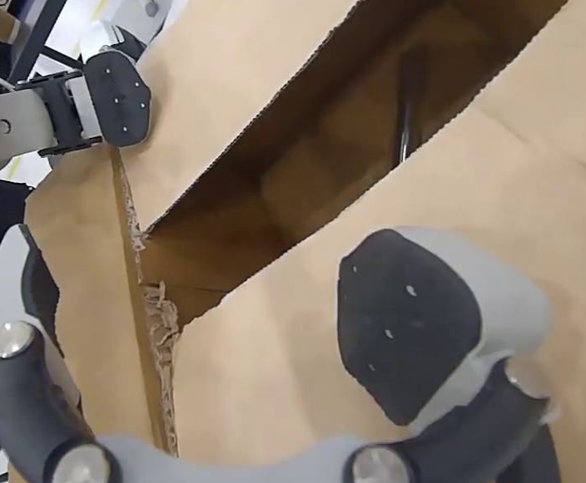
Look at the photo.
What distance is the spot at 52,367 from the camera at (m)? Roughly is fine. Around 0.08 m
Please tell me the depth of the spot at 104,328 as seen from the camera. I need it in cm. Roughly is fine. Around 22 cm
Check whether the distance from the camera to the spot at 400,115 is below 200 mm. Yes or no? No
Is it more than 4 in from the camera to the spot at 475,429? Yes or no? No
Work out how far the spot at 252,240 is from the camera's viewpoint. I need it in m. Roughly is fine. Around 0.33 m
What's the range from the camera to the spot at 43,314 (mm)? Around 89 mm
